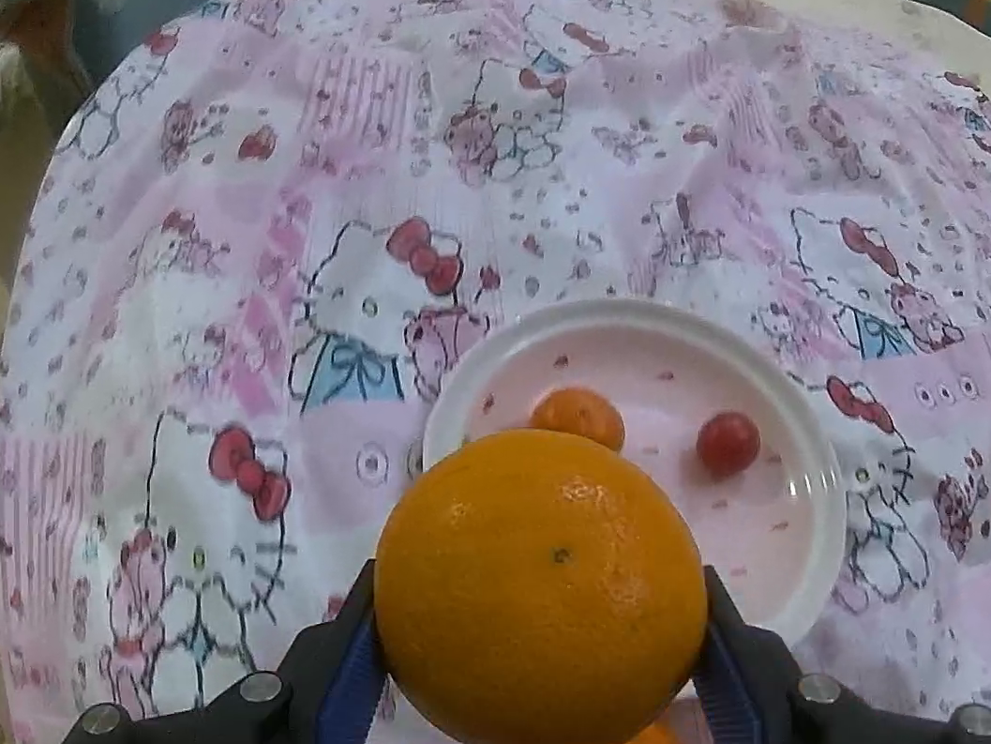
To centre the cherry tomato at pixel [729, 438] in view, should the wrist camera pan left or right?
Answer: right
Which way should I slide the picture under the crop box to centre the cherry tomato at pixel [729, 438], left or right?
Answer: left
